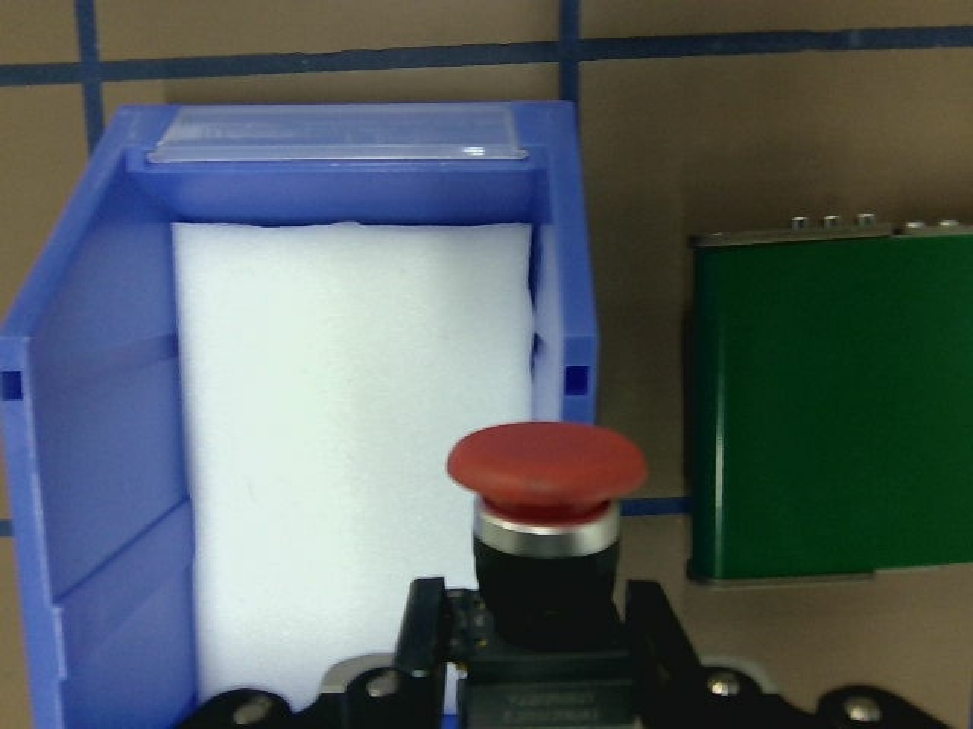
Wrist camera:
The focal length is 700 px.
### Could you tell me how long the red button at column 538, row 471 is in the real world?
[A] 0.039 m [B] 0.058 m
[A] 0.039 m

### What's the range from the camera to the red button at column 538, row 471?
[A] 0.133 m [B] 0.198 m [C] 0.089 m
[A] 0.133 m

